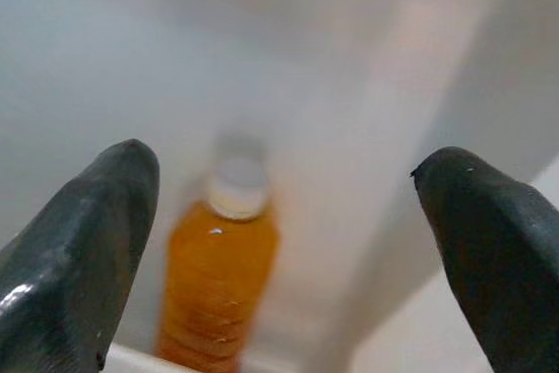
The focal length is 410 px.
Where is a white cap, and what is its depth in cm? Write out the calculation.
Position in the image: (237, 186)
Endpoints: (206, 188), (267, 188)
Size in pixels = 267 − 206 = 61 px
Actual size ≈ 2.9 cm
Depth = focal length × actual size ÷ size in pixels = 410 × 2.9 ÷ 61 = 19.5 cm
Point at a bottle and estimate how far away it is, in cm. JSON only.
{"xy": [224, 242], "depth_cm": 19.0}
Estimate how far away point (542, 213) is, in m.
0.066
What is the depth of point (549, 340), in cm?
6.0
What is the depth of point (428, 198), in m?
0.095
